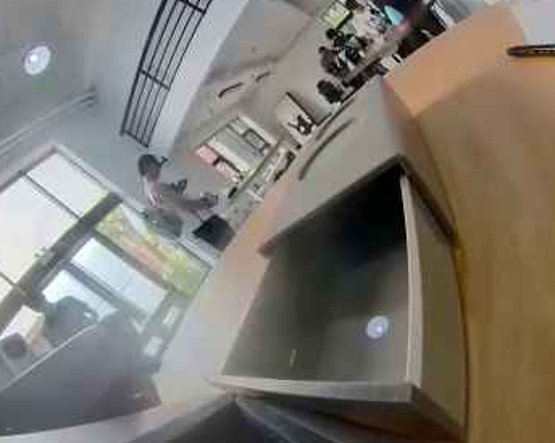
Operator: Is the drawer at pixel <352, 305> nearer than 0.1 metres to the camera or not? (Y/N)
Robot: N.
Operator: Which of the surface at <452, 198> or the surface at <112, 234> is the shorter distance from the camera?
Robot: The surface at <452, 198>.
